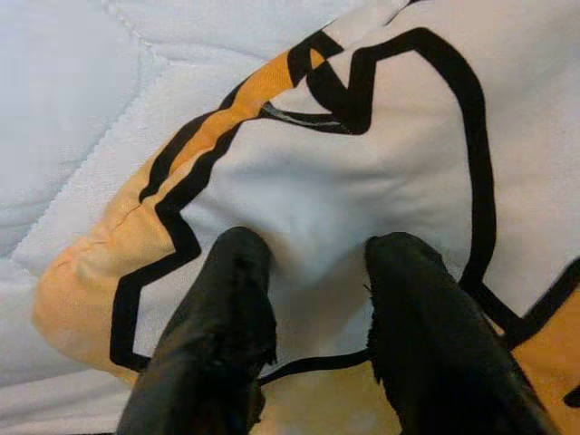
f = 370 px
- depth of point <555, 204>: 95 mm
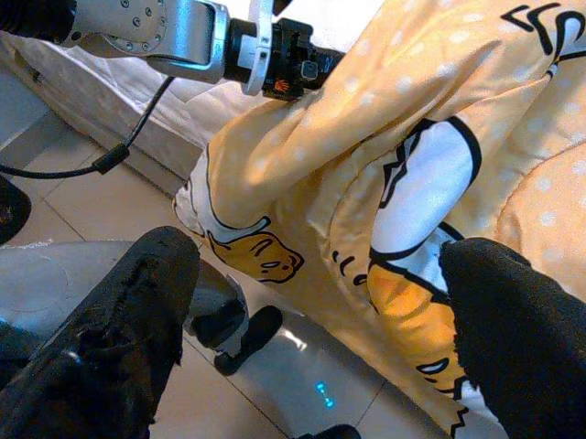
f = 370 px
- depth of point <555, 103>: 274 mm
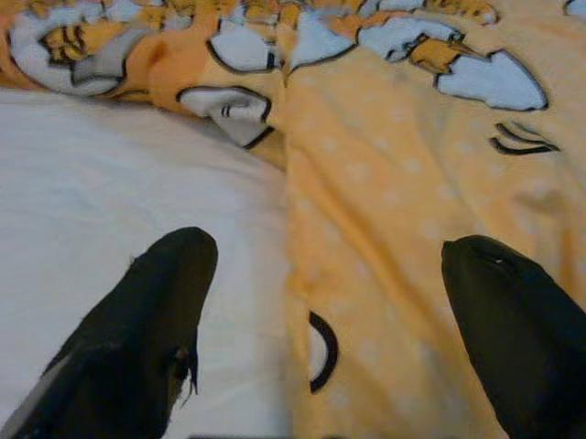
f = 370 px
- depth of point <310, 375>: 189 mm
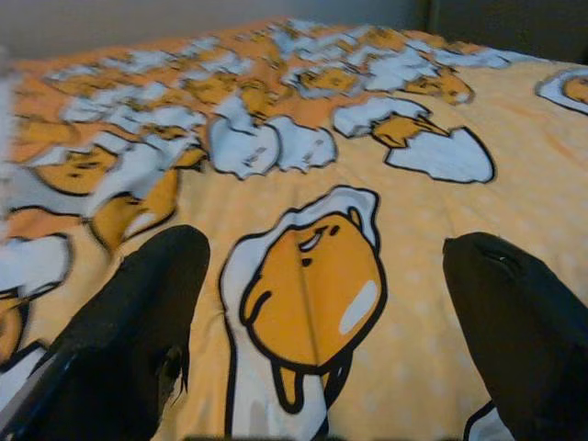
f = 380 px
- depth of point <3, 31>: 980 mm
